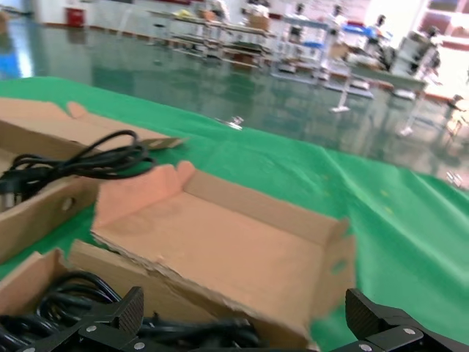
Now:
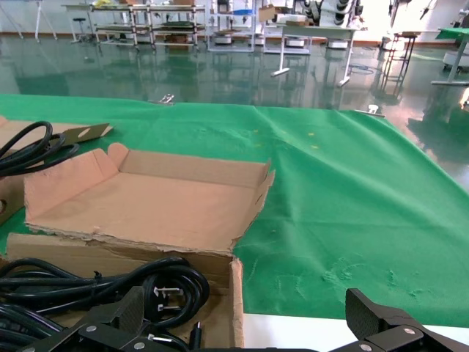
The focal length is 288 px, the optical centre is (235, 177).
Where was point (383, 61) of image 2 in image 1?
[451, 120]
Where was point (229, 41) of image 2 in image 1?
[292, 69]
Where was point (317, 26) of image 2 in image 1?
[388, 72]
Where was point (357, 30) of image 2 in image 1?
[431, 84]
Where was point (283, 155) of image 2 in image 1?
[354, 212]
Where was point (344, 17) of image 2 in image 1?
[418, 68]
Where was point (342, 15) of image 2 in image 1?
[417, 65]
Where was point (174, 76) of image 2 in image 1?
[231, 92]
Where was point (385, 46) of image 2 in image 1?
[456, 104]
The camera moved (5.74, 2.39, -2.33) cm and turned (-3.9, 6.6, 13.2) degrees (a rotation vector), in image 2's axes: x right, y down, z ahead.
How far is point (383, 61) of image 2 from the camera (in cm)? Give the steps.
Match in image 1: (451, 120)
Lens distortion: small
Corrected for the turn = (451, 120) rotated by (3.9, -6.6, -13.2) degrees = (388, 62)
Parallax in x = 388 − 383 = 5 px, too small to triangulate
Estimated depth ≈ 425.8 cm
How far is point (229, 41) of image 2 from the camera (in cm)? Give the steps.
Match in image 1: (292, 69)
Lens distortion: small
Corrected for the turn = (292, 69) rotated by (3.9, -6.6, -13.2) degrees = (231, 41)
Parallax in x = 231 − 229 = 2 px, too small to triangulate
Estimated depth ≈ 501.1 cm
